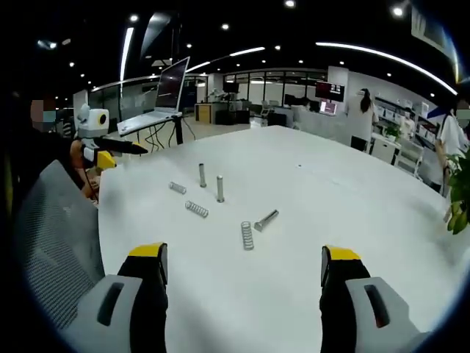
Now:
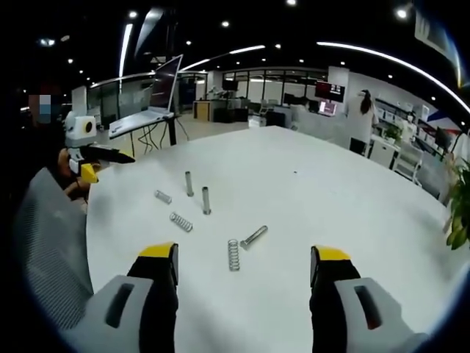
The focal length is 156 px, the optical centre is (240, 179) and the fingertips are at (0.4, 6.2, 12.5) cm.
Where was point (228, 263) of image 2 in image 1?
[242, 243]
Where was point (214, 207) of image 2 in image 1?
[227, 196]
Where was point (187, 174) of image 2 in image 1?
[201, 166]
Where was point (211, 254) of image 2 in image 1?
[226, 236]
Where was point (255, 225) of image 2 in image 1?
[266, 211]
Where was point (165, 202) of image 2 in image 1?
[180, 193]
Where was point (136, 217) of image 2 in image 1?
[151, 207]
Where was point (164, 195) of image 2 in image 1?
[178, 186]
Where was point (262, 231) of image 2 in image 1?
[273, 215]
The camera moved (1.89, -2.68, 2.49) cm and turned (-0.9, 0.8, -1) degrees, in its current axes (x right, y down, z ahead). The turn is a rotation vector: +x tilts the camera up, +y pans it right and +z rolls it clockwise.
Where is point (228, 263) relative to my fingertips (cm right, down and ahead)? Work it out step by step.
Match in image 1: (242, 243)
Lens distortion: too large to triangulate
Estimated depth ≈ 20.9 cm
Right of the camera ≈ -1.9 cm
Down from the camera ≈ 12.6 cm
From the fingertips = (right, down, depth) − fingertips = (-1.9, 12.6, 20.9) − (0.4, 6.2, 12.5) = (-2.3, 6.4, 8.4) cm
If I closed now, would that point be between the fingertips? no
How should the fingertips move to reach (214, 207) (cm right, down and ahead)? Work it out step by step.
Match in image 1: (227, 196)
Lens distortion: small
With the camera's turn undone = (227, 196) rotated by (0.9, -0.8, 1) degrees = (225, 193)
Parallax in y = 193 − 207 = -14 px
Pixels from centre = 193 − 179 = 14 px
Depth = (focal length × move down − pixels from centre × move ahead) ÷ parallax = (156 × (-2.68) − 14 × 2.49) ÷ (-14) = (-418.08 − 34.86) ÷ (-14) = -452.94 ÷ (-14) = 32.4 cm
Right of the camera = (x − centre x) × depth ÷ focal length = (214 − 240) × 32.4 ÷ 156 = -5.4 cm
Down from the camera = (y − centre y) × depth ÷ focal length = (207 − 179) × 32.4 ÷ 156 = 5.8 cm
From the fingertips = (right, down, depth) − fingertips = (-5.4, 5.8, 32.4) − (0.4, 6.2, 12.5) = (-5.8, -0.4, 19.9) cm
If I closed now, would that point be between the fingertips? no
